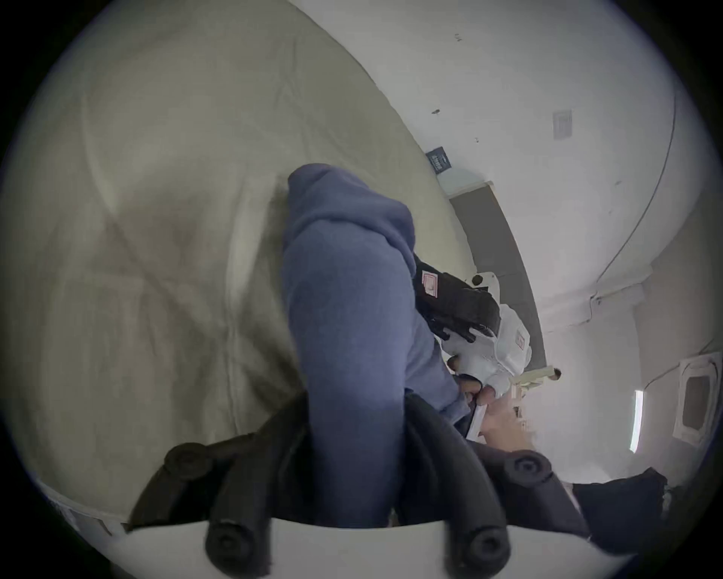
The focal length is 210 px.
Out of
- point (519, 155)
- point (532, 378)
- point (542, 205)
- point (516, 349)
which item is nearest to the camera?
point (516, 349)

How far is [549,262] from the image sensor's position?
1.983 meters

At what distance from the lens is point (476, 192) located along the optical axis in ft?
3.803

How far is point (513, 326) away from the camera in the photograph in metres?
0.204

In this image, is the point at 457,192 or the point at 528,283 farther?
the point at 457,192

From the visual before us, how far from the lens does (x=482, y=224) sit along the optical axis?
1.068m

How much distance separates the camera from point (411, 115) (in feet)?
2.687

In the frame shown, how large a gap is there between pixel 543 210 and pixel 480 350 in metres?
1.961

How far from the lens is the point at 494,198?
1080 millimetres

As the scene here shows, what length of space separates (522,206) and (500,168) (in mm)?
495

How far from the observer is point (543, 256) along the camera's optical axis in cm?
191.8

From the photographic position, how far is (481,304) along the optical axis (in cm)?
18.5

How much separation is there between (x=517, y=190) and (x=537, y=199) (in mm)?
263

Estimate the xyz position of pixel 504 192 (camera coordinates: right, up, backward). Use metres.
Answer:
(1.039, 0.719, -1.232)

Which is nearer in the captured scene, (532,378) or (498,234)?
(532,378)

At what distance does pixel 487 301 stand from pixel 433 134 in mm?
1161

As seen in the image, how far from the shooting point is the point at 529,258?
1.971m

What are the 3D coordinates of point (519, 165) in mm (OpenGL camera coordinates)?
(1036, 824, -1001)

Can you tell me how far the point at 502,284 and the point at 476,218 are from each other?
0.445 metres

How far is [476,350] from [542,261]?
2782mm

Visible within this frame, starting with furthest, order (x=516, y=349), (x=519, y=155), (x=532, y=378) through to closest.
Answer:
(x=519, y=155), (x=532, y=378), (x=516, y=349)

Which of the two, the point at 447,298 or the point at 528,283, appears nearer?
the point at 447,298

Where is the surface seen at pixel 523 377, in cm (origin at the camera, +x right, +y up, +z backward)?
(77.4, -41.7, -77.7)
